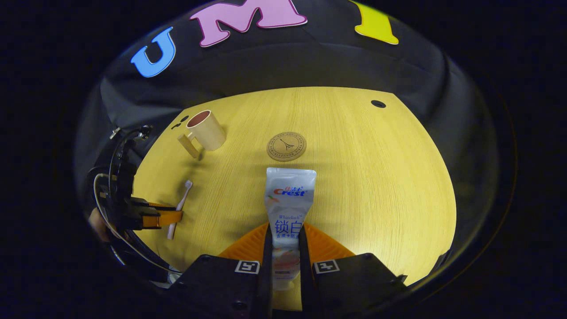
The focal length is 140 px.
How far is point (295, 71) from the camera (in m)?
0.416
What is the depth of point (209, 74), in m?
0.409
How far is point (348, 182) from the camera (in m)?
0.234
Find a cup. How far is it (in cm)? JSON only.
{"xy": [204, 130], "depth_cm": 29.8}
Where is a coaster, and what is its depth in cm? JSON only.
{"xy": [287, 146], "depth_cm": 31.2}
